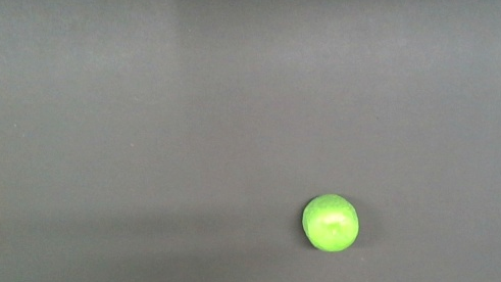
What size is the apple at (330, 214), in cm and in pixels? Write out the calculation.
True size ≈ 7.5 cm
Opposite edges: (330, 194), (330, 251)
Apparent size = 251 − 194 = 57 px
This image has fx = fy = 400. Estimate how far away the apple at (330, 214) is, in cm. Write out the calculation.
Depth = focal length × true size / apparent size = 400 × 7.5 / 57 = 52.6 cm
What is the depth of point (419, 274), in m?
0.588
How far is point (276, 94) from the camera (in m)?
0.534
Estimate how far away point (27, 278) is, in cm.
59.3
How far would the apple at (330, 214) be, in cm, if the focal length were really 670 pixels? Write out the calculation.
Depth = focal length × true size / apparent size = 670 × 7.5 / 57 = 88.2 cm
